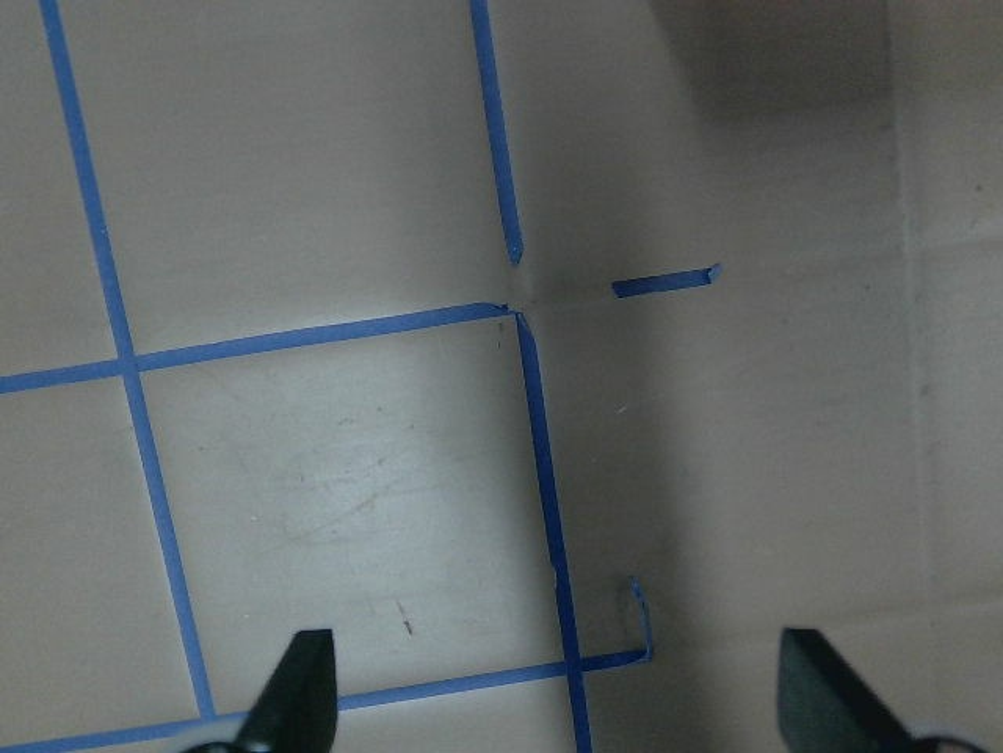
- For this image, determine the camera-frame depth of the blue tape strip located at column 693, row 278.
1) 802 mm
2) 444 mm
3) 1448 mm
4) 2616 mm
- 2) 444 mm
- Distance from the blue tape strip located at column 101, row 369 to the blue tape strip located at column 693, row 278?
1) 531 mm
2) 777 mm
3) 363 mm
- 3) 363 mm
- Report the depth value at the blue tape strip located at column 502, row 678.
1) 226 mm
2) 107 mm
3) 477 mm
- 3) 477 mm
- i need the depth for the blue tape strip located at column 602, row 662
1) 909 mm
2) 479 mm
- 2) 479 mm
